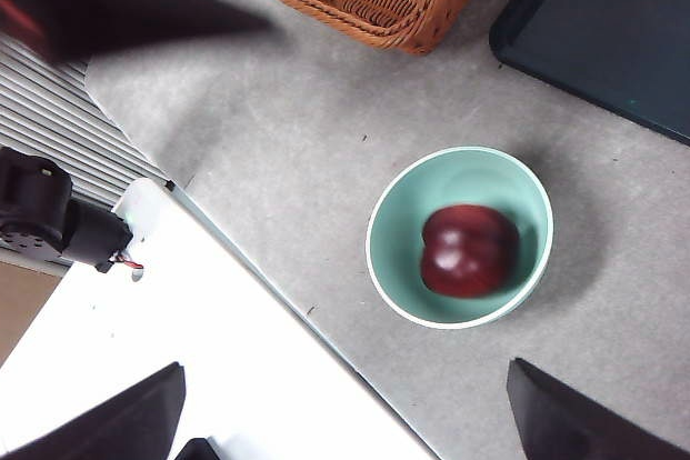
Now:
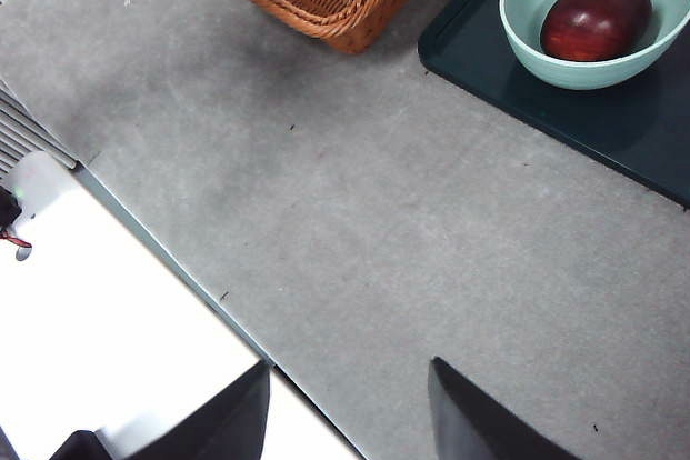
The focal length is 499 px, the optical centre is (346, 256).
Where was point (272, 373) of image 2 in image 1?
[359, 386]
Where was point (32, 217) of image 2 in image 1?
[142, 241]
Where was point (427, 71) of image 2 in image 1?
[500, 65]
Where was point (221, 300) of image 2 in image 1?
[308, 315]
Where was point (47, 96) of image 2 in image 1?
[145, 126]
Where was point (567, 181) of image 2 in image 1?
[664, 176]
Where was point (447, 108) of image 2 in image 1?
[524, 103]
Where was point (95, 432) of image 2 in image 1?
[207, 439]
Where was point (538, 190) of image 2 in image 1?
[630, 188]
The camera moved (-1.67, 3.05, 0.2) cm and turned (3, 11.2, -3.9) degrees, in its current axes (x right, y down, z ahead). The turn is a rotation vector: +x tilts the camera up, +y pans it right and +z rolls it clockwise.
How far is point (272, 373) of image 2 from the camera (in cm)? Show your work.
Match in image 1: (359, 386)
Lens distortion: small
With the camera's turn undone = (359, 386) rotated by (-3, -11.2, 3.9) degrees = (250, 414)
Parallax in y = 414 - 373 = 41 px
Pixels from centre = 414 - 256 = 158 px
Depth = (focal length × move down - pixels from centre × move ahead) / parallax = (499 × 3.05 - 158 × 0.2) / 41 = (1521.95 - 31.6) / 41 = 1490.35 / 41 = 36.3 cm
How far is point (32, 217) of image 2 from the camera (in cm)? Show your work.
Match in image 1: (142, 241)
Lens distortion: small
With the camera's turn undone = (142, 241) rotated by (-3, -11.2, 3.9) degrees = (18, 248)
Parallax in y = 248 - 217 = 31 px
Pixels from centre = 248 - 256 = -8 px
Depth = (focal length × move down - pixels from centre × move ahead) / parallax = (499 × 3.05 - (-8) × 0.2) / 31 = (1521.95 - (-1.6)) / 31 = 1523.55 / 31 = 49.1 cm
